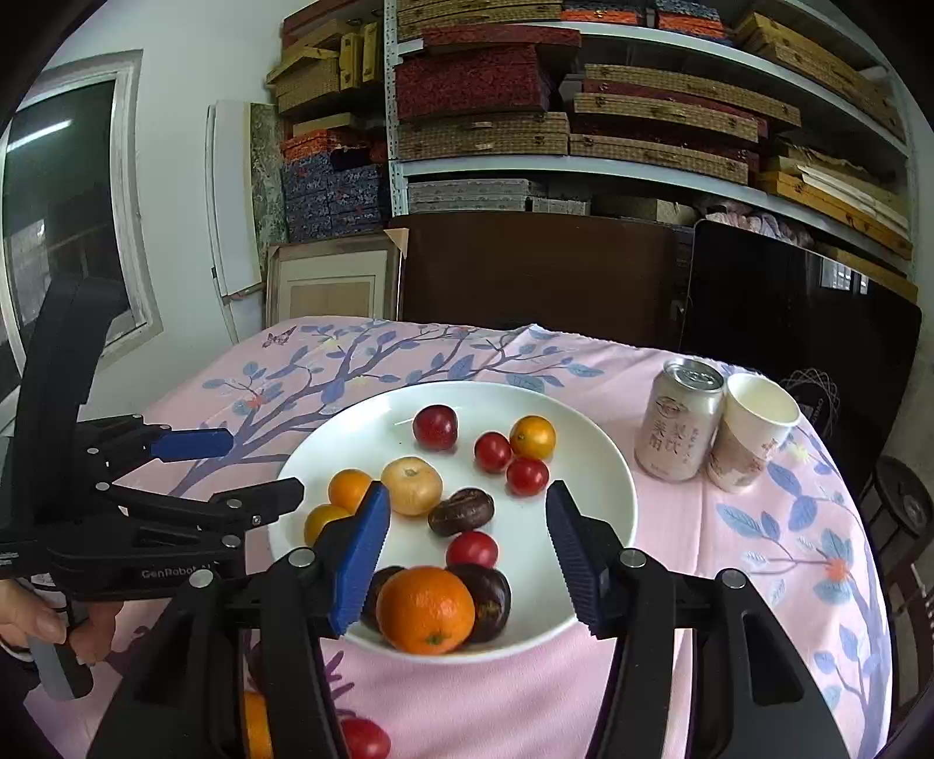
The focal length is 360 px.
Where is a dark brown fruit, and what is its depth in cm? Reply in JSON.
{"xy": [462, 512], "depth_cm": 21.7}
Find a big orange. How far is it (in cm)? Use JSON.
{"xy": [425, 609], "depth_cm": 12.9}
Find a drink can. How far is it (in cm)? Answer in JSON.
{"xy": [678, 430], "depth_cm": 23.8}
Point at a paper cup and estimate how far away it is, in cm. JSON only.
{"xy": [753, 432], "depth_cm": 20.3}
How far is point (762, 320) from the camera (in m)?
0.70
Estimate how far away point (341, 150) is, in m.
1.14
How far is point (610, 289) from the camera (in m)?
0.92
